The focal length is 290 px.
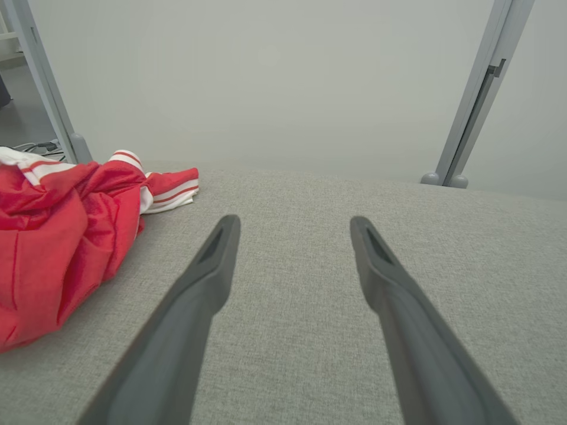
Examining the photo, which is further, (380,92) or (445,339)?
(380,92)

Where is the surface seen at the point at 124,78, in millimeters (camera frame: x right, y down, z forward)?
(-374, -318, 695)

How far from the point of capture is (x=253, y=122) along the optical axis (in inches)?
27.22

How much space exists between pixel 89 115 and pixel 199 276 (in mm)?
897

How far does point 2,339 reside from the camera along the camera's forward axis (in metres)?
0.186

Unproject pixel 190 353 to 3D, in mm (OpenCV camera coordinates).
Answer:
(-22, 34, 71)

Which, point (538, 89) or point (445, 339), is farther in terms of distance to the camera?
point (538, 89)

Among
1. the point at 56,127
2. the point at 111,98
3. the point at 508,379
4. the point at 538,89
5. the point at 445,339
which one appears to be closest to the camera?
the point at 445,339

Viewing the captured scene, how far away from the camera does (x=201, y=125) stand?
72.6cm

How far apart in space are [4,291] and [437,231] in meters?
0.361

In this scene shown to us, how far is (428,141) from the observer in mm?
626

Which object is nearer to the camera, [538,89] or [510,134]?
[538,89]

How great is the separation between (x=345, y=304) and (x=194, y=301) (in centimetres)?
18.4

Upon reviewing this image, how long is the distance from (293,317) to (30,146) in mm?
1481

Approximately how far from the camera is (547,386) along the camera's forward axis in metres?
0.180

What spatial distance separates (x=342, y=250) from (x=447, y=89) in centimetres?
48.1

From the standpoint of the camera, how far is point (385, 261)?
80mm

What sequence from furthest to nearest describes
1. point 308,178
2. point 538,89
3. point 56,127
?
point 56,127, point 538,89, point 308,178

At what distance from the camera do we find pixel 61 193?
0.238m

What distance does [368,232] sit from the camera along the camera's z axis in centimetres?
9.2

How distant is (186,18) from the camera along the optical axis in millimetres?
585

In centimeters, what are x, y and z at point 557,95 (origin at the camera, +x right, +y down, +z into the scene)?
(54.7, -23.3, 51.5)

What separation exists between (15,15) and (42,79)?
0.509 feet
